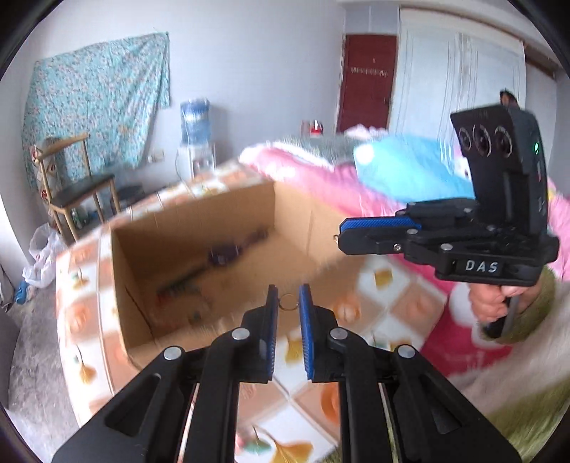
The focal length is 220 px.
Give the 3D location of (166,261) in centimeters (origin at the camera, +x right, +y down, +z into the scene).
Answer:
(-19.8, 3.5, 32.9)

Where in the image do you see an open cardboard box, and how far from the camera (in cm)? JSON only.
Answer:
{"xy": [200, 221], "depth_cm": 34.0}

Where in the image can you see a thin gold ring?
(288,303)

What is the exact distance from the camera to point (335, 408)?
183mm

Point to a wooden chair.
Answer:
(71, 185)

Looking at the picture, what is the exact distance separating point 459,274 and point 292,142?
811 millimetres

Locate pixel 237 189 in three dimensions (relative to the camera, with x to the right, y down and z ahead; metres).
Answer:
(-0.081, -0.088, 0.360)

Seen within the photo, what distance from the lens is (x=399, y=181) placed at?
1.775ft

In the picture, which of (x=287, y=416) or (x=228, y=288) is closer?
(x=287, y=416)

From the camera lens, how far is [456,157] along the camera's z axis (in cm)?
64.8

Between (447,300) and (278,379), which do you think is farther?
(447,300)

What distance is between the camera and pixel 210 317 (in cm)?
27.1

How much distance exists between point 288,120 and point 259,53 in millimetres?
868

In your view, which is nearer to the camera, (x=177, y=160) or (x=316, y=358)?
(x=316, y=358)

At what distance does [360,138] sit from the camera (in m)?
1.064

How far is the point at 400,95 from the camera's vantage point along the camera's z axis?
1907mm

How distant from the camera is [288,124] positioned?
2256 millimetres

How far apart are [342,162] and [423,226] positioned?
664 mm

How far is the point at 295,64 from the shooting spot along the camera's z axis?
6.018 feet

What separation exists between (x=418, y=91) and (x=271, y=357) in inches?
112.13
